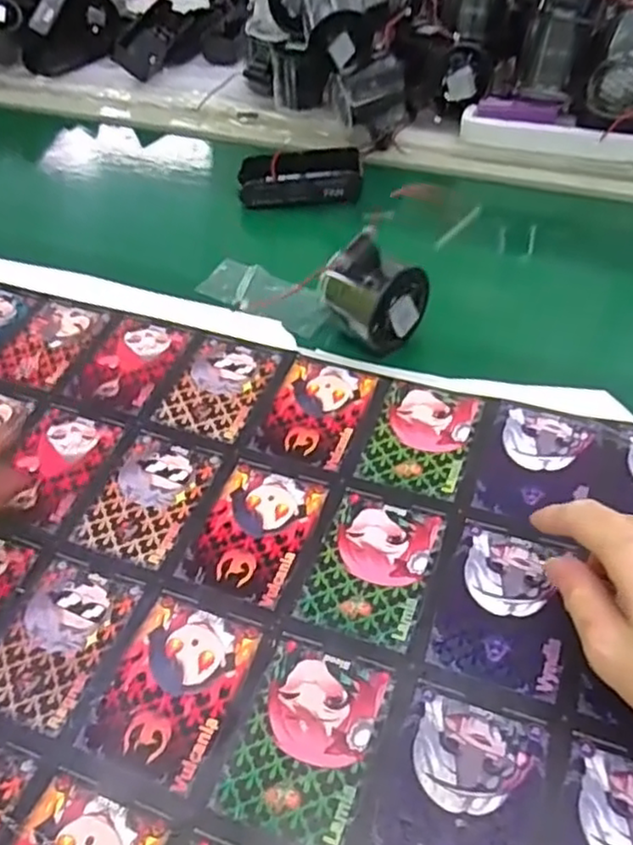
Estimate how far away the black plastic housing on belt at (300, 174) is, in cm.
58.6
